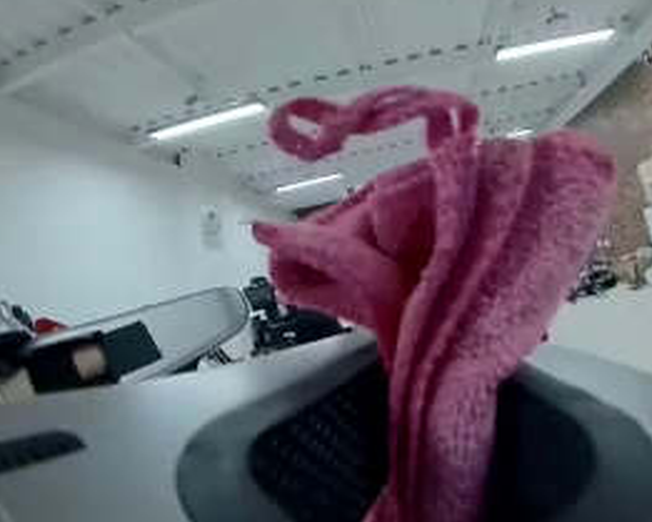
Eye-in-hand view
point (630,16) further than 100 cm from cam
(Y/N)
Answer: Y.
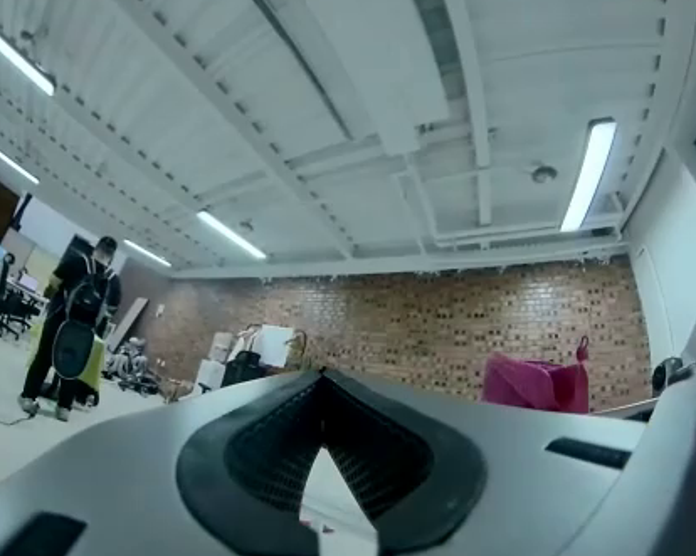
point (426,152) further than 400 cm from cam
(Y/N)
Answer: N.
